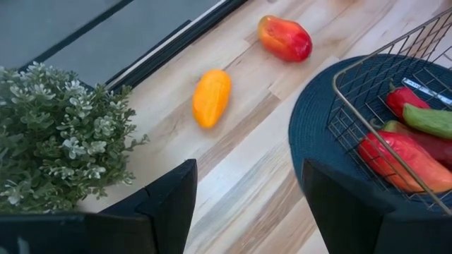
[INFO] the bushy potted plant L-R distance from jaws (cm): 17 left
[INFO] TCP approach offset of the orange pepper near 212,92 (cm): 28
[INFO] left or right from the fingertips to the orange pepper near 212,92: left
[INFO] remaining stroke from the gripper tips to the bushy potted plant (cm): 12
